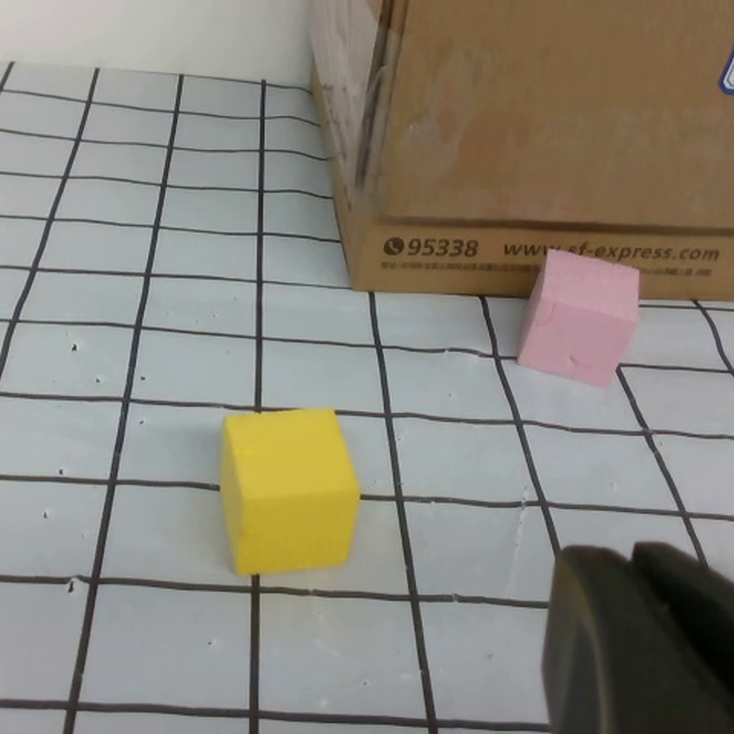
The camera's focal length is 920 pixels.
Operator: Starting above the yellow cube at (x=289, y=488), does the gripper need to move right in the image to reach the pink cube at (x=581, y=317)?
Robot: yes
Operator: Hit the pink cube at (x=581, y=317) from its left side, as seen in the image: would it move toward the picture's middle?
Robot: no
